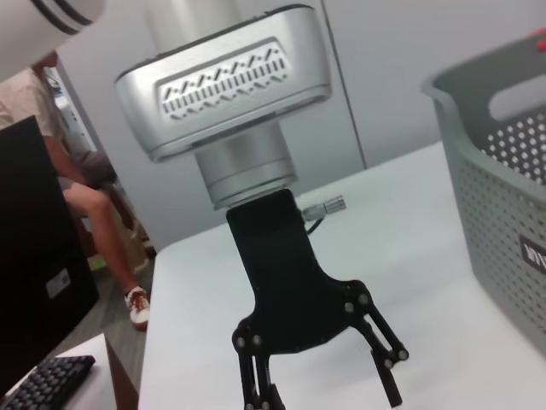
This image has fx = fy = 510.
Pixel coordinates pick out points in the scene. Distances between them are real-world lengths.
d(the spot at (444, 115), the spot at (344, 289)): 154 mm.
the spot at (523, 251) observed depth: 345 mm.
the spot at (134, 393) observed depth: 967 mm.
